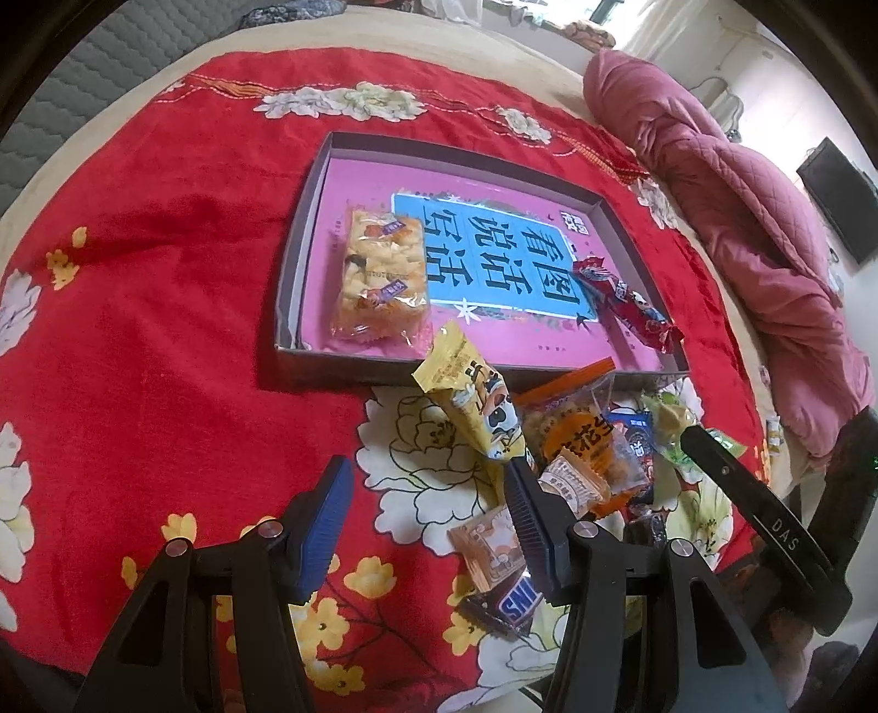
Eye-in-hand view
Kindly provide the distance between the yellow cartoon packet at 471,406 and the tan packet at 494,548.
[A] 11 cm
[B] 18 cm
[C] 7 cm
[C] 7 cm
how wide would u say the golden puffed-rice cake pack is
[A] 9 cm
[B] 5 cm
[B] 5 cm
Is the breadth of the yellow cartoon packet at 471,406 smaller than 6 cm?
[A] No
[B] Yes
[B] Yes
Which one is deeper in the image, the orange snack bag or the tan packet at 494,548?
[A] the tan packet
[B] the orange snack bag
[B] the orange snack bag
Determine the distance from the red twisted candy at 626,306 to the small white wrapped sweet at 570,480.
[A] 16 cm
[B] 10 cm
[A] 16 cm
